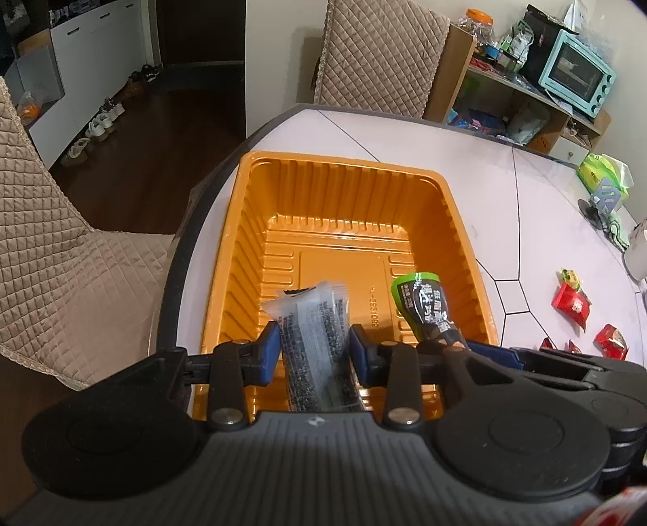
Would you say the spot at <264, 133> is behind the spot at <227, 45>, depth-wise, from the camera's view? Answer: No.
Report the depth value at the spot at <165, 266>. Answer: ~285 millimetres.
Give me the range from the camera to the spot at <98, 154>. Answer: ~1474 millimetres.
How far away does the spot at <398, 124> sit from the point where this was shot? Answer: ~494 millimetres.
How far away does the spot at <225, 74> sit from the point where this was shot? Answer: ~2178 millimetres.
Find the distance between the spot at <198, 210> and the camera. Answer: ~326 millimetres.
